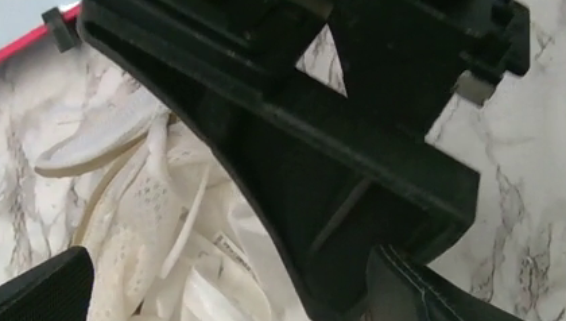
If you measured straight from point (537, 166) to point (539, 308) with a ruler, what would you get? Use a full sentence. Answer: Going straight from point (537, 166) to point (539, 308) covers 0.078 m.
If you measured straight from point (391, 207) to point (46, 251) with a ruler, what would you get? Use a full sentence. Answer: Going straight from point (391, 207) to point (46, 251) covers 0.301 m.
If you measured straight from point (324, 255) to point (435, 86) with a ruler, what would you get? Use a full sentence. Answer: Going straight from point (324, 255) to point (435, 86) covers 0.056 m.
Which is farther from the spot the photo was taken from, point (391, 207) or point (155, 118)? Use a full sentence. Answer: Looking at point (391, 207) and point (155, 118), the one further back is point (155, 118).
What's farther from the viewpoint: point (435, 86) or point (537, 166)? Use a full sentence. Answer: Of point (435, 86) and point (537, 166), the one sitting further away is point (537, 166).
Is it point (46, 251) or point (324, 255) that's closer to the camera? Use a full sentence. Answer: Comparing point (46, 251) with point (324, 255), the nearer to the camera is point (324, 255).
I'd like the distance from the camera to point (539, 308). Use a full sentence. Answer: The estimated depth of point (539, 308) from the camera is 0.298 m.
